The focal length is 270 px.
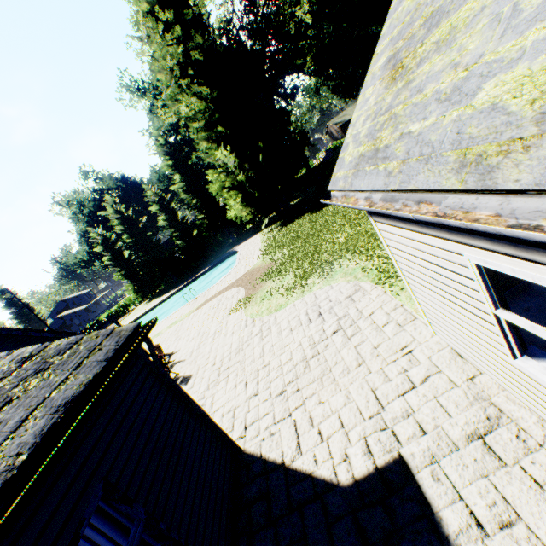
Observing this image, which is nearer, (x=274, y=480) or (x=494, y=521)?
(x=494, y=521)

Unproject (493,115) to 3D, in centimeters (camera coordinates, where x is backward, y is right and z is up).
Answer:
(-176, 142, 101)

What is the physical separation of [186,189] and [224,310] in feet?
84.0

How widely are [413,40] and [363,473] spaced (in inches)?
229

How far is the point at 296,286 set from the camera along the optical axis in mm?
11617

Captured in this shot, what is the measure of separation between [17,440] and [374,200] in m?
4.66

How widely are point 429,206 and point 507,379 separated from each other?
9.68ft

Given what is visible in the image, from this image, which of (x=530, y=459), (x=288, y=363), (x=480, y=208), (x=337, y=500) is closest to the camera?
(x=480, y=208)

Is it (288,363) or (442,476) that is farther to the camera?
(288,363)

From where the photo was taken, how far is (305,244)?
614 inches

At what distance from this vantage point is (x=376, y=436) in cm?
443

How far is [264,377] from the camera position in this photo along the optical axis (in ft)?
24.8

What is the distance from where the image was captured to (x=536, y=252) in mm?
1942

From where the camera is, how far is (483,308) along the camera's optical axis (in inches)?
122

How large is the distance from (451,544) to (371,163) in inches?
175

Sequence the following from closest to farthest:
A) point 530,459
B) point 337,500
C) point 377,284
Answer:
point 530,459
point 337,500
point 377,284

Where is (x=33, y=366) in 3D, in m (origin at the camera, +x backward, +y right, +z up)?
(-3.74, -3.28, -1.28)

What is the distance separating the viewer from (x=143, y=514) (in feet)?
11.2

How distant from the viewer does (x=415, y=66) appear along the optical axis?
3004 mm

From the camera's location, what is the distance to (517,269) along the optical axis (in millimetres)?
2203

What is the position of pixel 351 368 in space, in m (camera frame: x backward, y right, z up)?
(-5.95, 1.70, -2.09)

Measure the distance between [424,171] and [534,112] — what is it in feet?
2.76
